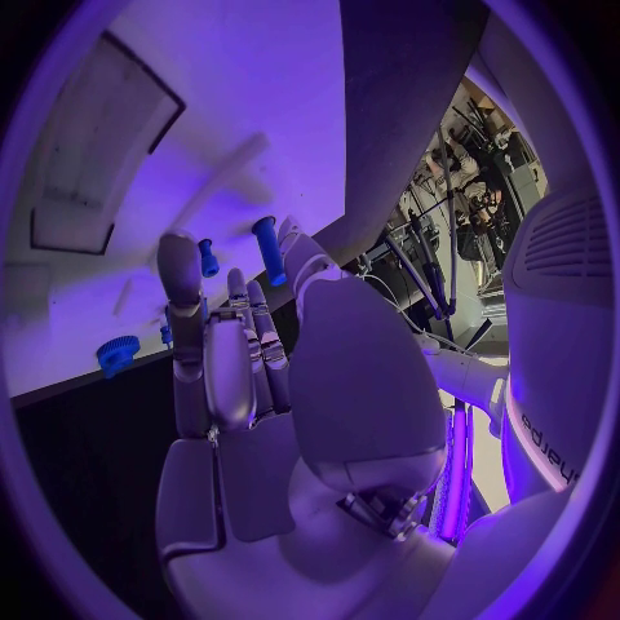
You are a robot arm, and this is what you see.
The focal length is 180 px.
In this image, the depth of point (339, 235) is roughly 0.30 metres.
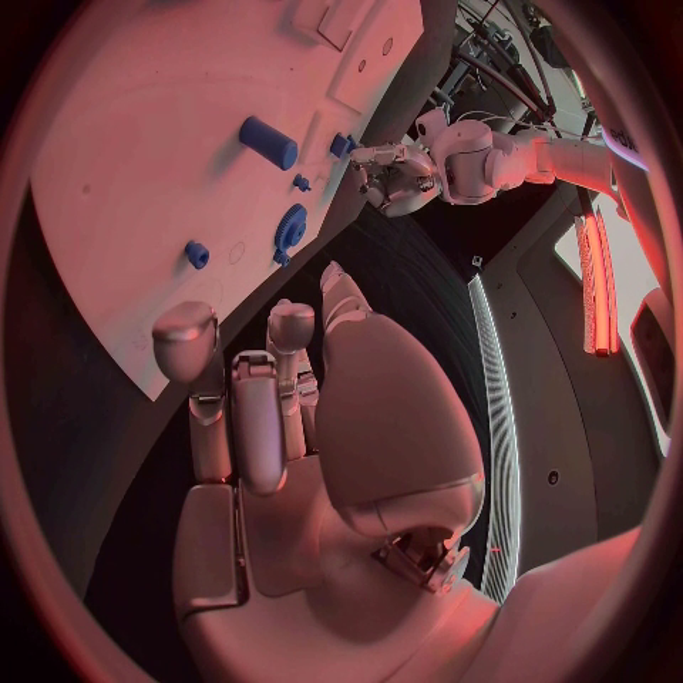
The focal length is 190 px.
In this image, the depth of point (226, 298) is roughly 0.21 metres.
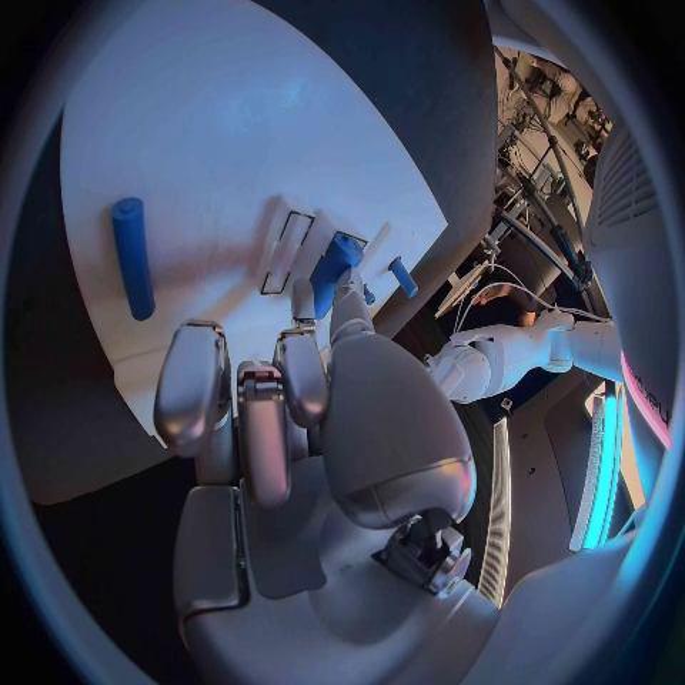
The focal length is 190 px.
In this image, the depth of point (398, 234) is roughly 0.20 metres.
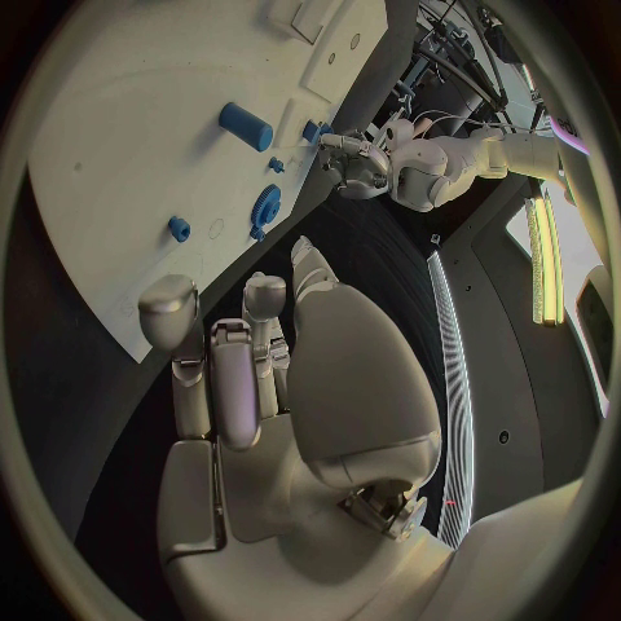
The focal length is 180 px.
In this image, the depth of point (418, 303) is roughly 1.55 metres.
